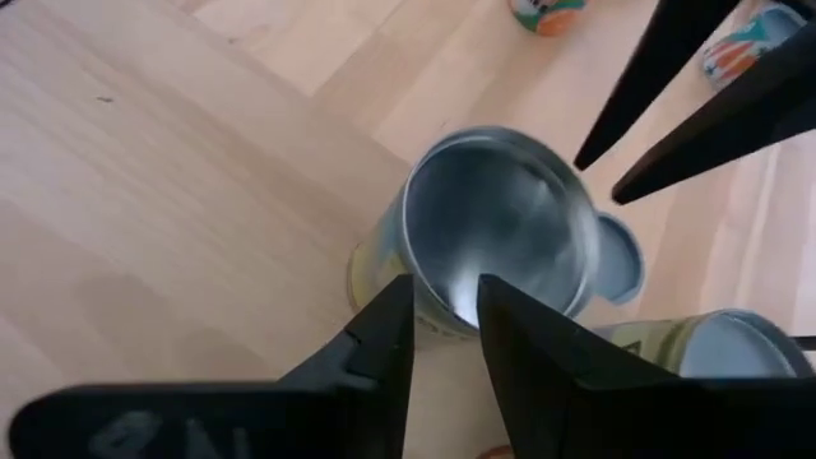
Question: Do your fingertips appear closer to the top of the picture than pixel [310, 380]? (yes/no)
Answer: yes

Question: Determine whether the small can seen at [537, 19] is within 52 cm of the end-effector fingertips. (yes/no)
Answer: yes

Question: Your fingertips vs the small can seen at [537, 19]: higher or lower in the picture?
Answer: lower

